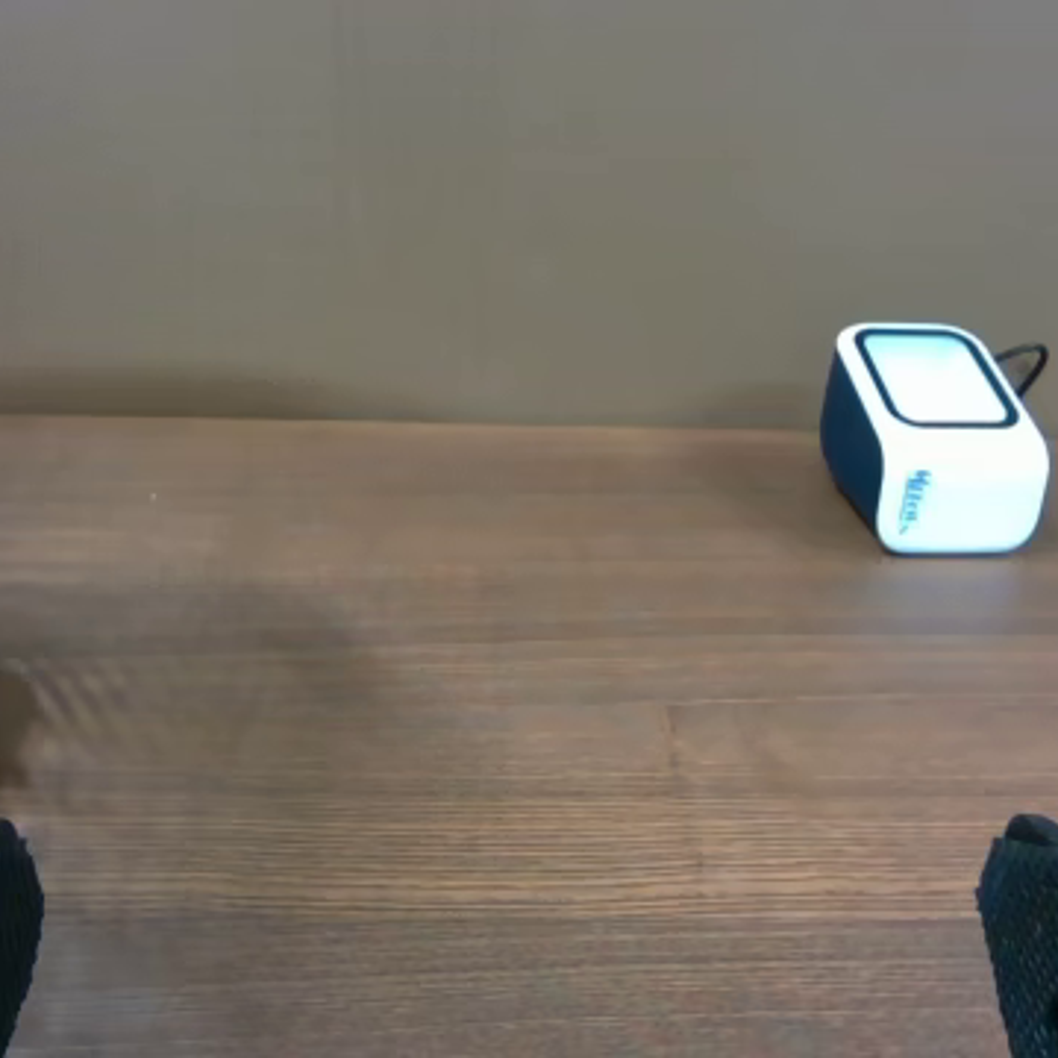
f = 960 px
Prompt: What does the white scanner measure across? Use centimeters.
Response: 11.4 cm.

